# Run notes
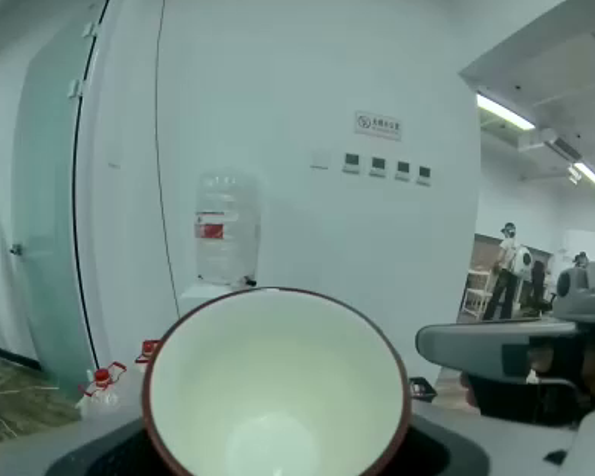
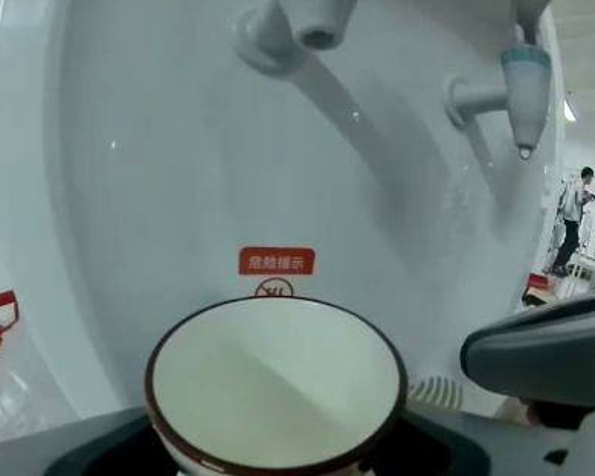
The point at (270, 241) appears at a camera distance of 3 in.
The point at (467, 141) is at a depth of 5 in.
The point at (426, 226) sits 5 in from the camera.
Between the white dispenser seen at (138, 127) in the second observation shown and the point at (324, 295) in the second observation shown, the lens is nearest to the white dispenser seen at (138, 127) in the second observation shown.
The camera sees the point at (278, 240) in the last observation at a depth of 4 in.
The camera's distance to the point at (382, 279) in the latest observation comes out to 4 in.
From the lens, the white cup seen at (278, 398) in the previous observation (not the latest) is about 3 in away.
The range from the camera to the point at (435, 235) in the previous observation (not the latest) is 48 in.
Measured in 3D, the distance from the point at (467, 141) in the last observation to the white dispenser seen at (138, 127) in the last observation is 6 in.
